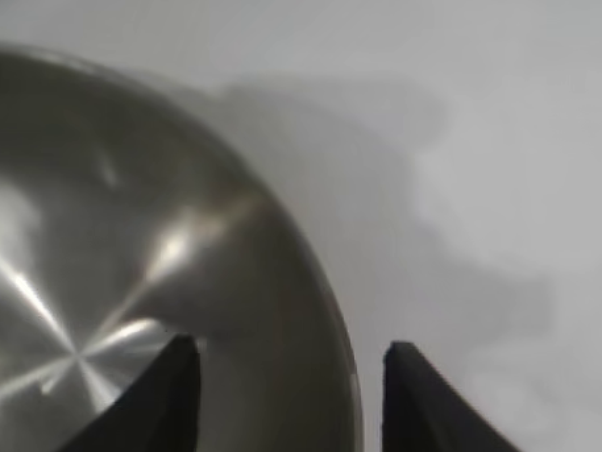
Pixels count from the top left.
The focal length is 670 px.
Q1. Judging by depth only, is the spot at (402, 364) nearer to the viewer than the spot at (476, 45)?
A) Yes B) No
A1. A

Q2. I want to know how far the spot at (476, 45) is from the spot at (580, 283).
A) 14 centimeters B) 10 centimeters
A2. B

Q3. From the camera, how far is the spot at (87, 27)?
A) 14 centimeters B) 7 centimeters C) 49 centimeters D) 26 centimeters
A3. D

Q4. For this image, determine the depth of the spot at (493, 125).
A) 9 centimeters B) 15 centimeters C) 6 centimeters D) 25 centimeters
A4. D

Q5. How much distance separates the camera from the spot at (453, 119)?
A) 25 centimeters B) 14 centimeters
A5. A

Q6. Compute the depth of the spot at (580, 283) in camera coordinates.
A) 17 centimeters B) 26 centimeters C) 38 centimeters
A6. B

